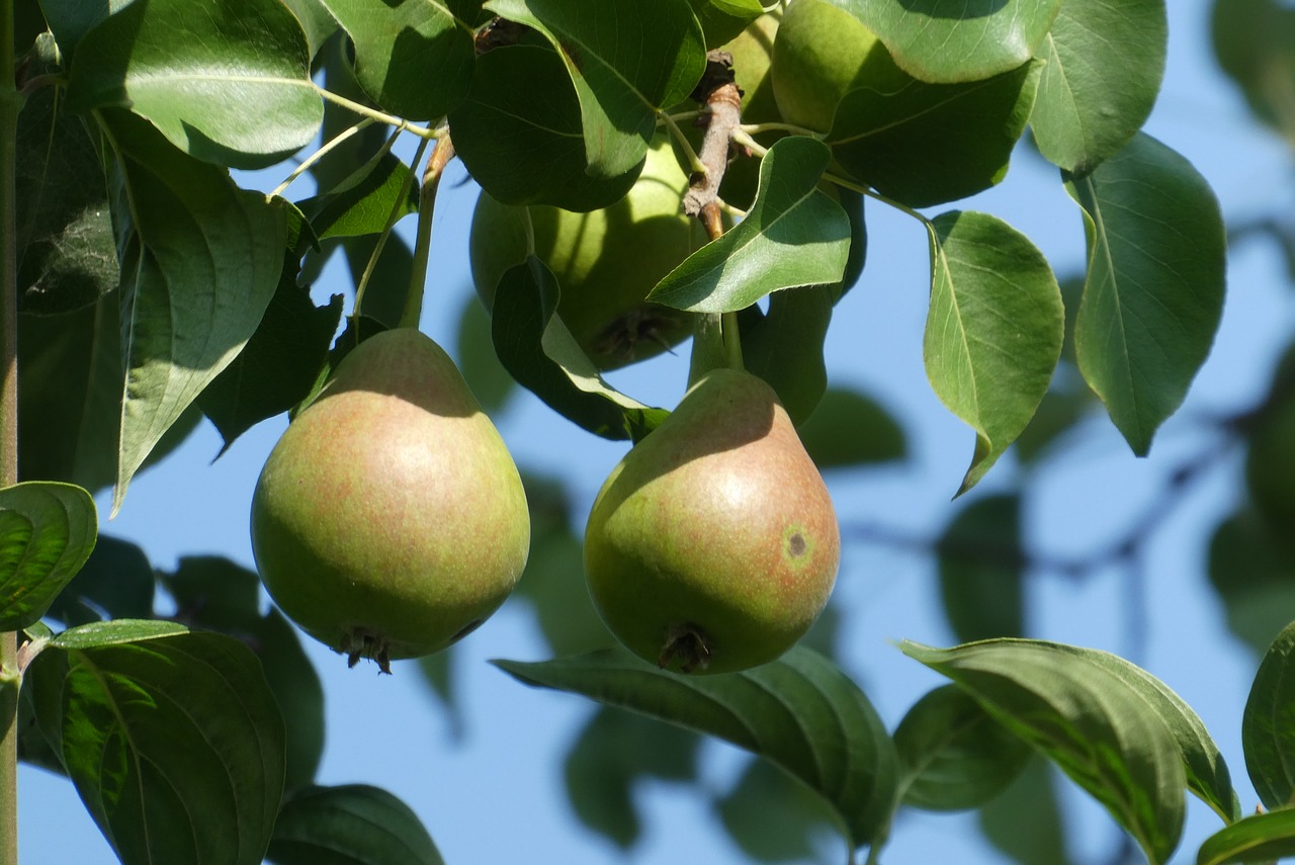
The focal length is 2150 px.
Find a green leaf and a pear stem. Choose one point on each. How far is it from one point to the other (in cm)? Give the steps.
Green leaf: pixel (759, 720), depth ≈ 52.2 cm
Pear stem: pixel (425, 230), depth ≈ 44.9 cm
Gap in the image plane ≈ 13.4 cm
Depth gap = 52.2 − 44.9 = 7.3 cm
Total distance = √(gap in the image plane² + depth gap²) = √(13.4² + 7.3²) = 15.3 cm
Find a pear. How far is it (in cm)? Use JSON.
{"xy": [392, 507], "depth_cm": 40.0}
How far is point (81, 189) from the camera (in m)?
0.458
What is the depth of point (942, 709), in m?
0.540
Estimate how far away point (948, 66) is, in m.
0.405
